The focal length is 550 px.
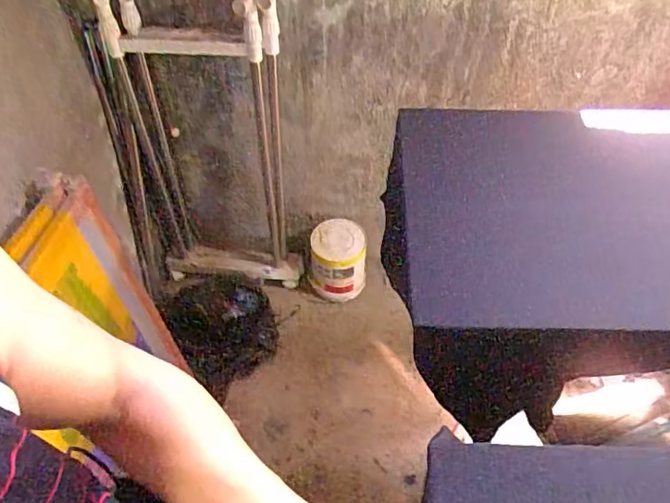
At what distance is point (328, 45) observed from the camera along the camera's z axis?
4.129 ft

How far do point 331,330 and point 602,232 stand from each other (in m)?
0.94

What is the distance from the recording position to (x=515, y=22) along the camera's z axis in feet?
4.12

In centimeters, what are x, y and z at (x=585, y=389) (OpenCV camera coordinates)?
(63.4, 35.0, 137.5)

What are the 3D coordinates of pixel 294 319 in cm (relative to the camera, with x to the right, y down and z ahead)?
(-12.9, 21.7, 174.6)

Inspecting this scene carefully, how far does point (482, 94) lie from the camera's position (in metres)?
1.40

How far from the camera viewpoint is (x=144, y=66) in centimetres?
124.1

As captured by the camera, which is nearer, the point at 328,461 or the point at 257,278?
the point at 328,461

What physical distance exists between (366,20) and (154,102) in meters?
0.55

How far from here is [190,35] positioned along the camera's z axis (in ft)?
3.85

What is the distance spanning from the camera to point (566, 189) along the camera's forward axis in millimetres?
993

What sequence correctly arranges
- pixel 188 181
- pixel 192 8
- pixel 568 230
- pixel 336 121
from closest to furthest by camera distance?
1. pixel 568 230
2. pixel 192 8
3. pixel 336 121
4. pixel 188 181

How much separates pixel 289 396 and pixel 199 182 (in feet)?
2.23

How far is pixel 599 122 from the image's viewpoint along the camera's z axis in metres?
0.93

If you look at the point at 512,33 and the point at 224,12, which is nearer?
the point at 224,12

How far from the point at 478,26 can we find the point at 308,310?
958mm

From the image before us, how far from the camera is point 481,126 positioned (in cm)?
95.1

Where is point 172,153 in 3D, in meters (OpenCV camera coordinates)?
(-0.441, -0.266, 1.487)

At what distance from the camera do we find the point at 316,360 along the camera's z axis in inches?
65.88

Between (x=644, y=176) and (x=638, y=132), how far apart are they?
7.6 centimetres

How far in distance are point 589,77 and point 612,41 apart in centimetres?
10.1

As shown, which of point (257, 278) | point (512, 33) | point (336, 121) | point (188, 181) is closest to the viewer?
point (512, 33)

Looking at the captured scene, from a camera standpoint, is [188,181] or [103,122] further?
[188,181]
